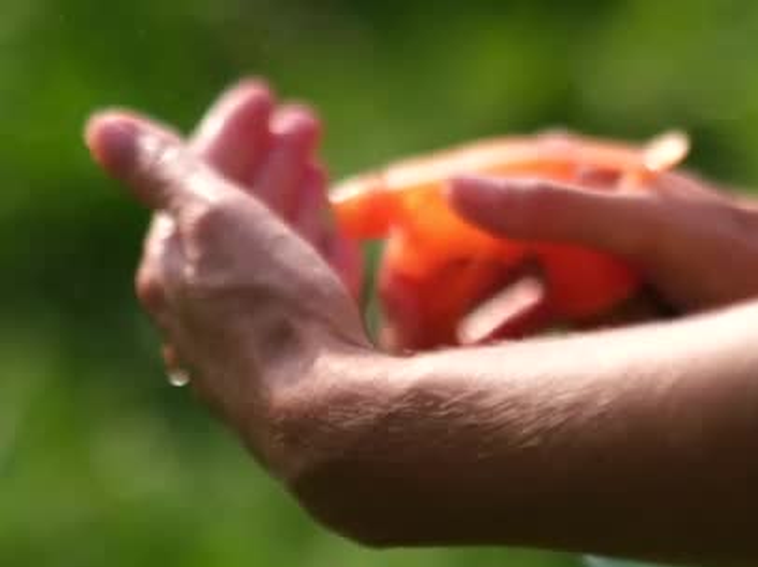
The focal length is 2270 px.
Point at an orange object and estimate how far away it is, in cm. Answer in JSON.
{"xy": [475, 256], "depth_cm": 95.6}
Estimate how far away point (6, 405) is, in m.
1.35
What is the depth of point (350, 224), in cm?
96.8
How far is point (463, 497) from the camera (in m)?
0.74
